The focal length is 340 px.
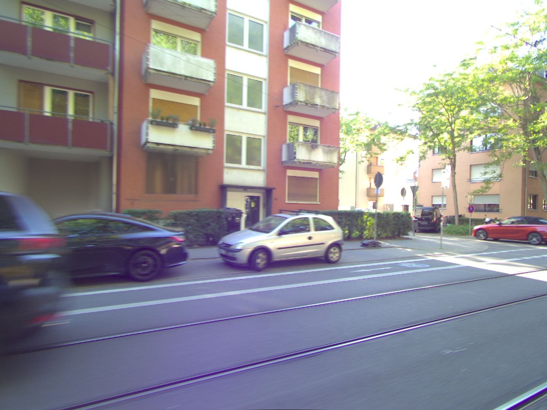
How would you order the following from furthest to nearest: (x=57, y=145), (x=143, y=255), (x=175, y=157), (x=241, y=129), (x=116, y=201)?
(x=241, y=129), (x=175, y=157), (x=116, y=201), (x=57, y=145), (x=143, y=255)

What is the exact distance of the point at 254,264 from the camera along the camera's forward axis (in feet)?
28.5

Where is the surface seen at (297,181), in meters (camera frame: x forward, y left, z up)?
(17.74, -1.30, 1.18)

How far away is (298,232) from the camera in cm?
938

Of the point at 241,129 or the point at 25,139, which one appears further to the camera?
the point at 241,129

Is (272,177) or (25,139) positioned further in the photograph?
(272,177)

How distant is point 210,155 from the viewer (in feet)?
50.5

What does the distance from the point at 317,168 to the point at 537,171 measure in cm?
2124

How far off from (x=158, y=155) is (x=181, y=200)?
204 centimetres

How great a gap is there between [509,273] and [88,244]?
885 centimetres

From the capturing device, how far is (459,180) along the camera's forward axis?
33.7 meters

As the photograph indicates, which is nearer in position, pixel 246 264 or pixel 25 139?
pixel 246 264

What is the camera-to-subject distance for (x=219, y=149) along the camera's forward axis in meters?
15.6

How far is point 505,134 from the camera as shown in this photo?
80.0 feet

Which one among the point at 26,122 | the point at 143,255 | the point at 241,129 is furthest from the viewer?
the point at 241,129

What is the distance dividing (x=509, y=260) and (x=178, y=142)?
12.2 meters

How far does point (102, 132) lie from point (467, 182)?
32.8 meters

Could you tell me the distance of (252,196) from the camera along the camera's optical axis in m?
17.8

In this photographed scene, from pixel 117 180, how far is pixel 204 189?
3.50 m

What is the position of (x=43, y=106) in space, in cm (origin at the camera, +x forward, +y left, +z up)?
(1294, 852, 351)

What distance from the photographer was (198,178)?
15098mm

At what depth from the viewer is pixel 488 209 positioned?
3114cm

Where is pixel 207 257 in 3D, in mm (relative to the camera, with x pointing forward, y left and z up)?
(9866, 1927, -1464)
